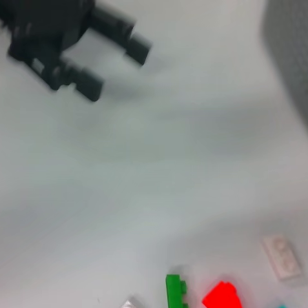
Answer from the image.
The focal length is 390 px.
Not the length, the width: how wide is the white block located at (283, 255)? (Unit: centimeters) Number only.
2.0
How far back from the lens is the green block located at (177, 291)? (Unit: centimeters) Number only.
28.6
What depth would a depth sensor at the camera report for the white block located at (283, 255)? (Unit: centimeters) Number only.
29.9
